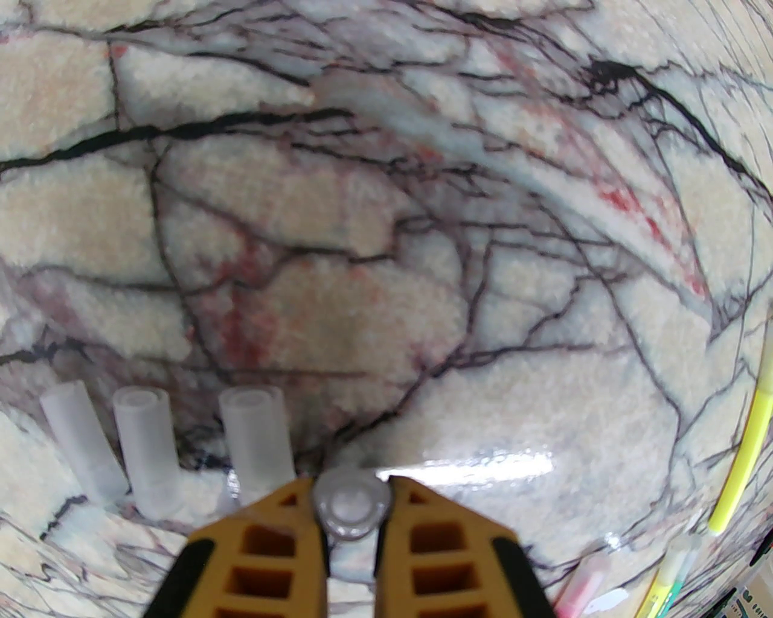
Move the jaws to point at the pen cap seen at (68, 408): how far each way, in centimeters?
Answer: 7.3 to the left / 1.5 up
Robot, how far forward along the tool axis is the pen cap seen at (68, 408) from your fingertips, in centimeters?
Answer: 0.6
